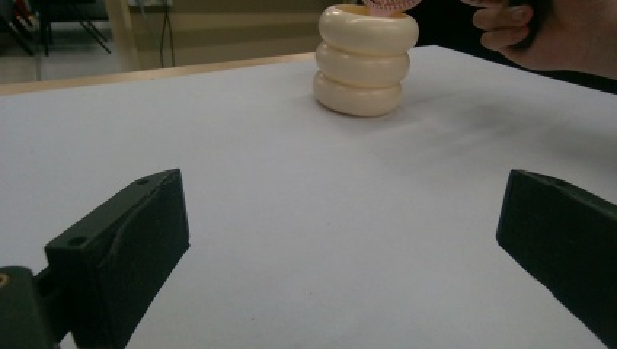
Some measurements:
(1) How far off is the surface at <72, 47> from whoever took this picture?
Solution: It's 2740 mm away.
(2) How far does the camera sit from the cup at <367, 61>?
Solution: Somewhere near 305 mm.
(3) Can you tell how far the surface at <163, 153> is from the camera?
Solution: Roughly 252 mm from the viewpoint.
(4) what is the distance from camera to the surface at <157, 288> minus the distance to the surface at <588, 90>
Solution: Around -400 mm, I think.
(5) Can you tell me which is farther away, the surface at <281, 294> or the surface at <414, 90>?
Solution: The farther one is the surface at <414, 90>.
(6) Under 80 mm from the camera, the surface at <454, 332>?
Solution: No.
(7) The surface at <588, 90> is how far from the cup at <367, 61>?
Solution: Around 408 mm.
